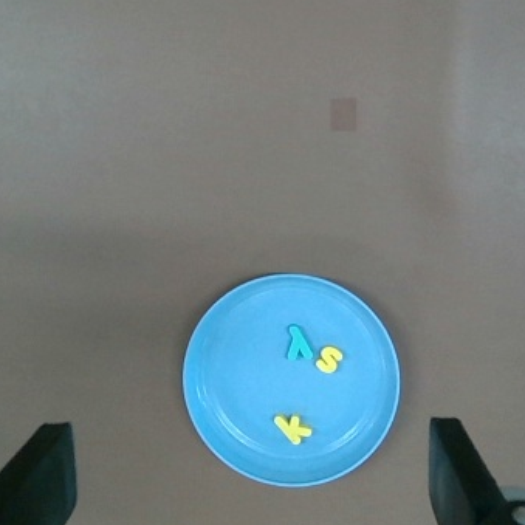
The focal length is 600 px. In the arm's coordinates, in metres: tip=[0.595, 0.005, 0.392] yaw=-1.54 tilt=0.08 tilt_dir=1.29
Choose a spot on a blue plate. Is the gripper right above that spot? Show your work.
Blue plate: at (262, 361)
Spot straight below the gripper: (315, 244)
Error right in the image ≈ -0.051 m
Error up in the image ≈ -0.109 m
Image right, in the arm's axes = (cos(yaw), sin(yaw)) = (cos(-1.54), sin(-1.54)) = (0.031, -1.000)
Image up, in the arm's axes = (-sin(yaw), cos(yaw)) = (1.000, 0.031)
Move = error right · image right + error up · image up = -0.051 · (0.031, -1.000) + (-0.109) · (1.000, 0.031) = (-0.111, 0.048) m
New position = tip + move = (0.595, 0.005) + (-0.111, 0.048) = (0.484, 0.053) m
Distance to move = √((-0.111)² + 0.048²) = 0.121 m
Lined up (within 0.02 m)? 0.121 ≥ 0.02, so no
